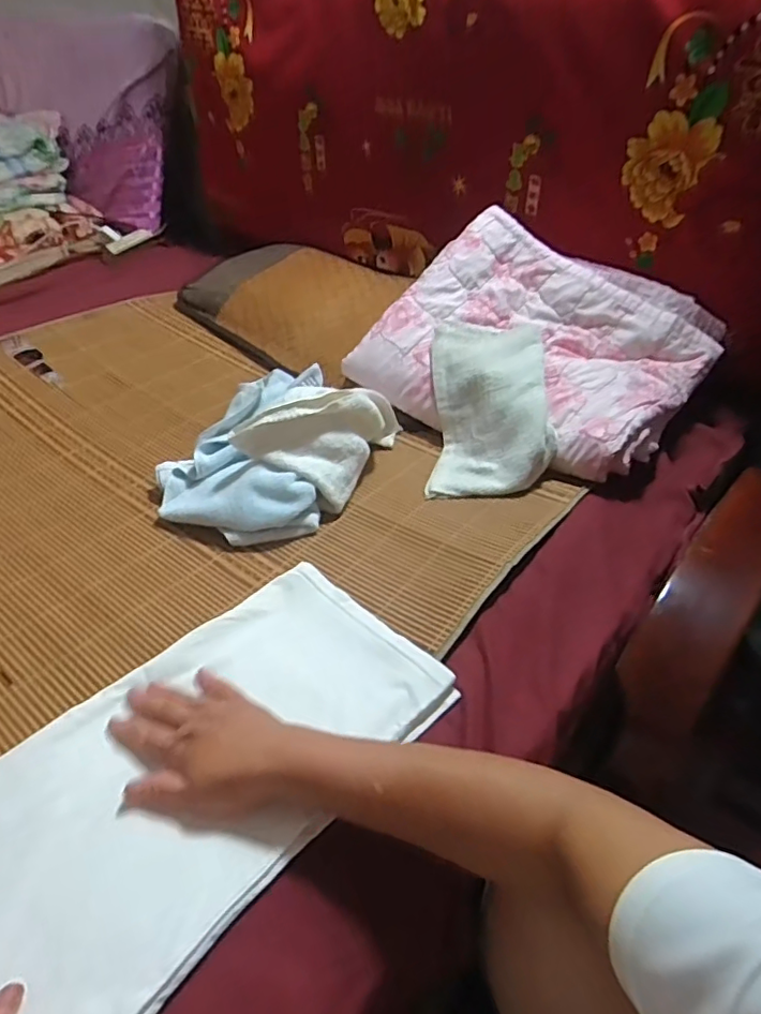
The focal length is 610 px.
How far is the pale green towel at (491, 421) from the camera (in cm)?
85.9
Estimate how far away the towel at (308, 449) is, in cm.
81.1
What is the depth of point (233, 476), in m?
0.752
